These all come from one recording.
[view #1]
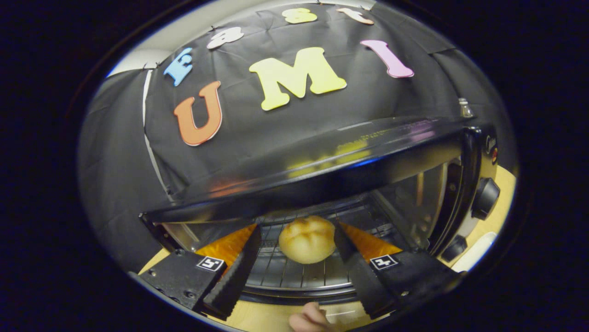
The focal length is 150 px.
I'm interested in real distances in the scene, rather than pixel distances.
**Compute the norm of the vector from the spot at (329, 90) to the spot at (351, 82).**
about 4.2 inches

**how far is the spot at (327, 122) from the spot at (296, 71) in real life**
about 11.6 inches

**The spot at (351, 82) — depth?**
about 18.2 inches

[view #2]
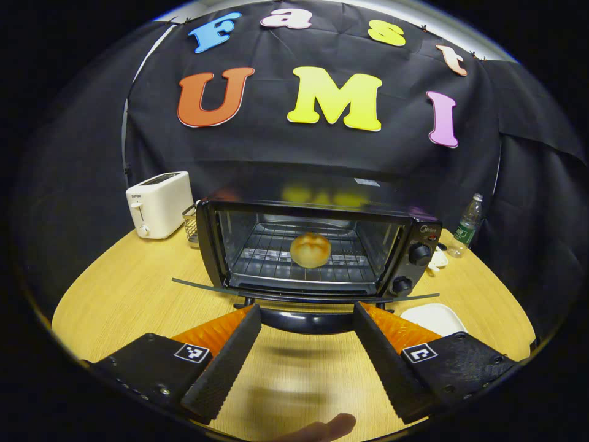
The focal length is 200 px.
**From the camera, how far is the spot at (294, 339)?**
about 8.5 inches

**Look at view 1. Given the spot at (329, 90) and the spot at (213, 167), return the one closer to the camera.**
the spot at (329, 90)

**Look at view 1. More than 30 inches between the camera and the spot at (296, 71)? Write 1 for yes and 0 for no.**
0

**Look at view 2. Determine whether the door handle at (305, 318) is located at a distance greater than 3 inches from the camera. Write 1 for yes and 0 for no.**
1

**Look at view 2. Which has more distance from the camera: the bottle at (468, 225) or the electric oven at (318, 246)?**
the bottle

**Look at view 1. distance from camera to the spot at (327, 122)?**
about 20.4 inches

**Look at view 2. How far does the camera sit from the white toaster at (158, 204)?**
about 15.2 inches

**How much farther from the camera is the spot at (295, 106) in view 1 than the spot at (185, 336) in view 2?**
17.4 inches

